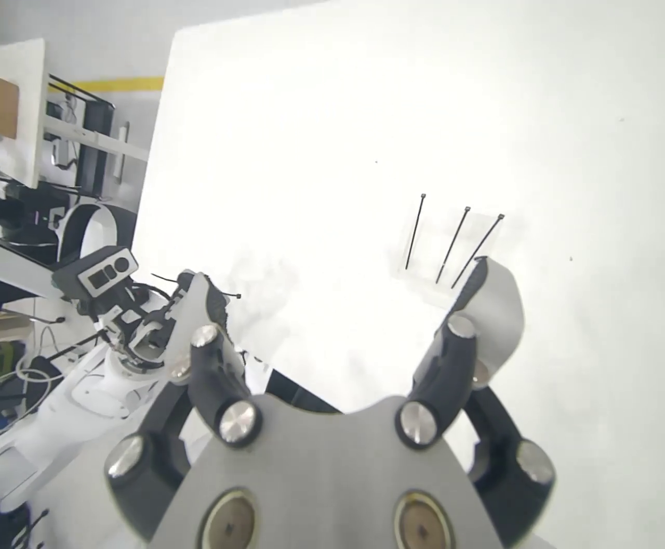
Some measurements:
### How far does the camera sit from point (522,20)? Round it. Tell me briefly.
From the viewpoint of this photo, point (522,20) is 26 centimetres away.

### distance camera point (593,413)
Round it. Tell me briefly.
In this image, the depth of point (593,413) is roughly 23 centimetres.

### Which has the lower depth value, point (386,82) or point (111,79)? Tell me briefly.
Of point (386,82) and point (111,79), nearest the camera position is point (386,82).

